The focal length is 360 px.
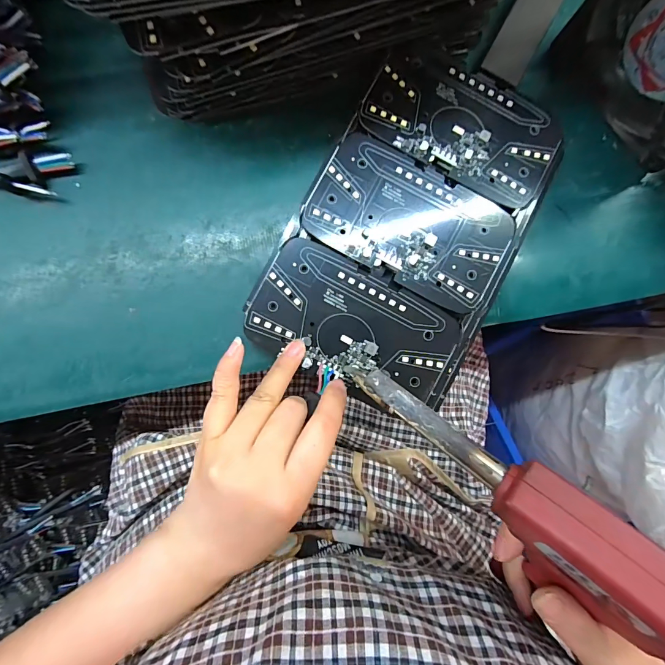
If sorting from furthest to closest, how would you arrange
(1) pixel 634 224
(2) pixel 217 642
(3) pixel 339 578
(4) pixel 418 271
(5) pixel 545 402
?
(5) pixel 545 402 > (1) pixel 634 224 > (4) pixel 418 271 > (3) pixel 339 578 > (2) pixel 217 642

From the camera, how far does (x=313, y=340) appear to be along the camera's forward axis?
232 millimetres

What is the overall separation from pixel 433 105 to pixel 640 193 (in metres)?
0.170

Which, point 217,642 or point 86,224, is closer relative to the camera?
point 217,642

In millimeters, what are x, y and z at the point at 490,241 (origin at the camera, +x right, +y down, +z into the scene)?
(105, -61, 238)

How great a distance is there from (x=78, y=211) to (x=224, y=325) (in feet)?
0.408

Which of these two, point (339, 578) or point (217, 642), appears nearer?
point (217, 642)

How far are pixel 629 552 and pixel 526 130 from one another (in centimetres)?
24.9

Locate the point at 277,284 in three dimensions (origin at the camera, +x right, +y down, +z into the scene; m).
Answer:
(-0.035, -0.031, 0.232)

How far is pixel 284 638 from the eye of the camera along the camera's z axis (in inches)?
6.00

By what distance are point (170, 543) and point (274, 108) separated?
0.279m

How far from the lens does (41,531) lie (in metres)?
0.615

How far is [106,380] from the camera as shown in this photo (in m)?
0.237

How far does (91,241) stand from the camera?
23.8 centimetres

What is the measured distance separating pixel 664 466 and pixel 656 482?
1.14 inches

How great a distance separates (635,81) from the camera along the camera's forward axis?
22.6 centimetres

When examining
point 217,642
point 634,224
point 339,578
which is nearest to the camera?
point 217,642

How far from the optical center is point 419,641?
157mm

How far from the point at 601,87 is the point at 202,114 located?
0.915ft

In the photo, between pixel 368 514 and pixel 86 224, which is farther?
pixel 368 514

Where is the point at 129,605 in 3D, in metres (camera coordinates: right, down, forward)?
(-0.107, 0.145, 0.189)

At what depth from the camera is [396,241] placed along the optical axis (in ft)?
0.769

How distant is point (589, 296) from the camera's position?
0.838ft
